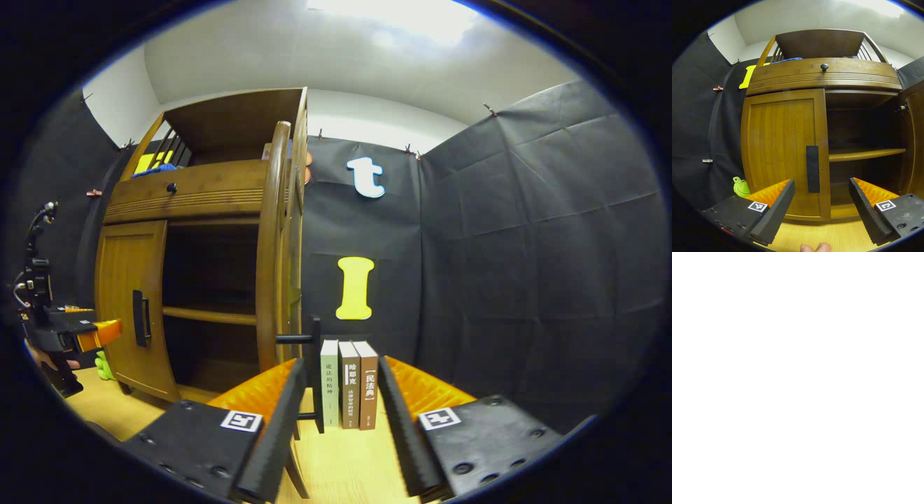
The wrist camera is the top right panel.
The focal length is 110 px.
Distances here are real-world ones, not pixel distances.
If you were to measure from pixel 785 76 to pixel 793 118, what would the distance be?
177mm

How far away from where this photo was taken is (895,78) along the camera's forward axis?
26.1 cm

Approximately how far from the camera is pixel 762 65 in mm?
440

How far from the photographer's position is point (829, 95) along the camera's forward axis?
1.170 feet

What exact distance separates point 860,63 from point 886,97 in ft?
0.589

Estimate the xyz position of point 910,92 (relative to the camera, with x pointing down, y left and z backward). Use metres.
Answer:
(-0.124, -0.333, -0.196)

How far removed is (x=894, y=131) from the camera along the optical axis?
302 mm

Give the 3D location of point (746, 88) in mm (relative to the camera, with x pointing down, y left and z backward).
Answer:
(-375, 477, -886)

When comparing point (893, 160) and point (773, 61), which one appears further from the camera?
point (773, 61)

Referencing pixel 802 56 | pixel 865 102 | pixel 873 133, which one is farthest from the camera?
pixel 802 56

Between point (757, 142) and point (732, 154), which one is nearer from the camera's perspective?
point (757, 142)

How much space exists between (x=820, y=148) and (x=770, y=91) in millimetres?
257

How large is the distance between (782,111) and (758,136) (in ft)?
0.378

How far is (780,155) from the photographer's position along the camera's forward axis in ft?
1.024

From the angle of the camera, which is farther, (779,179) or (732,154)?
(732,154)

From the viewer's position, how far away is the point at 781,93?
13.32 inches

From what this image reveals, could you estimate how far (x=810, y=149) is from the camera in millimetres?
261

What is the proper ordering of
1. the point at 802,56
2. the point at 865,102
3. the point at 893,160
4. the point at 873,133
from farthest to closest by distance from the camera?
the point at 802,56 > the point at 873,133 > the point at 865,102 > the point at 893,160

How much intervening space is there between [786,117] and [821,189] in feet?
0.865

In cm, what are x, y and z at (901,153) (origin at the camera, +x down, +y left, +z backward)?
(11.1, -34.4, -24.9)

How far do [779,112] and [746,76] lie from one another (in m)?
0.889

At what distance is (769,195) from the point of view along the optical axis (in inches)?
3.91
